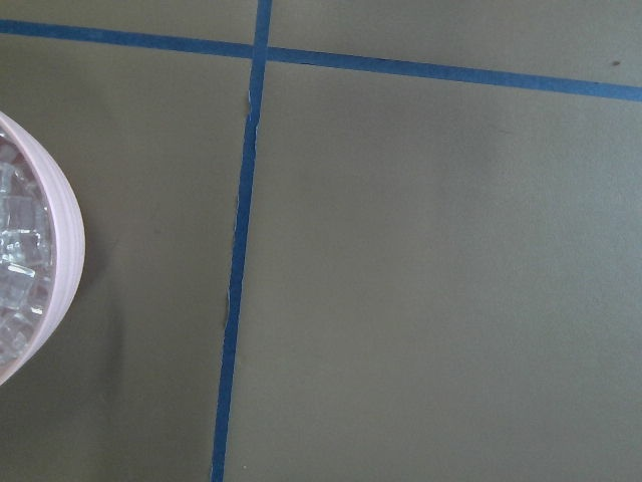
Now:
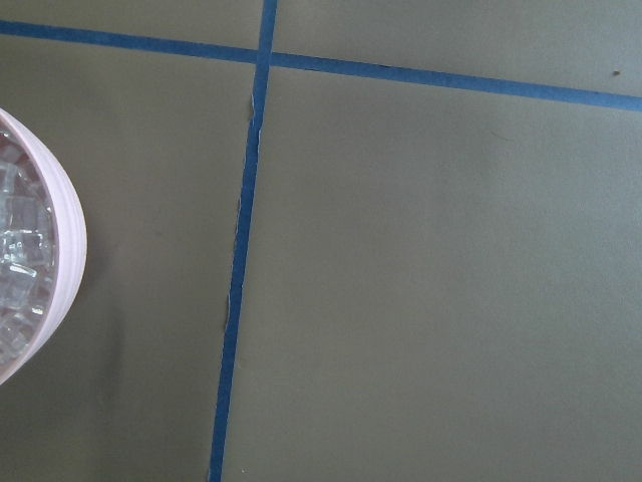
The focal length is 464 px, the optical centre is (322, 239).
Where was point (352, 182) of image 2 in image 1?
[350, 177]
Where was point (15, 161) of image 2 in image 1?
[11, 161]
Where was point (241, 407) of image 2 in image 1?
[242, 403]
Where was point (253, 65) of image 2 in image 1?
[249, 60]
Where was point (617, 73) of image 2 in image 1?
[617, 63]
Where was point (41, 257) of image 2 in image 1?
[39, 257]
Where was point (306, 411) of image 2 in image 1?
[307, 406]
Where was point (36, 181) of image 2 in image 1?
[32, 181]
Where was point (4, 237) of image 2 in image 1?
[2, 237]
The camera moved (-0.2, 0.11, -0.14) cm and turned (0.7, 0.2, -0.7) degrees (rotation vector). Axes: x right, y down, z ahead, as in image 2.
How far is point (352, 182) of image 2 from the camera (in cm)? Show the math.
Same point in image 1: (350, 177)
Lens distortion: small
Without the rotation = (350, 177) rotated by (-0.7, -0.2, 0.7) degrees = (349, 183)
Parallax in x = 349 - 352 = -3 px, too small to triangulate
Estimated depth ≈ 34.8 cm
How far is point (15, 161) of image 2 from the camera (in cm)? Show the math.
Same point in image 1: (11, 161)
Lens distortion: small
Without the rotation = (11, 161) rotated by (-0.7, -0.2, 0.7) degrees = (10, 163)
Parallax in x = 10 - 15 = -5 px, too small to triangulate
Estimated depth ≈ 30.4 cm
